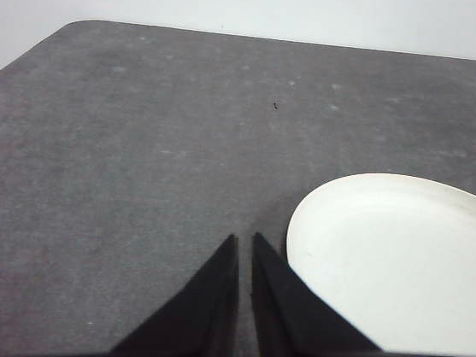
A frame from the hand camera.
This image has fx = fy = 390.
wrist-cam TCP alignment to the white plate at (407,254) (m)	right by 0.120, down by 0.103
forward fingertip travel left to the white plate at (407,254) (m)	0.142
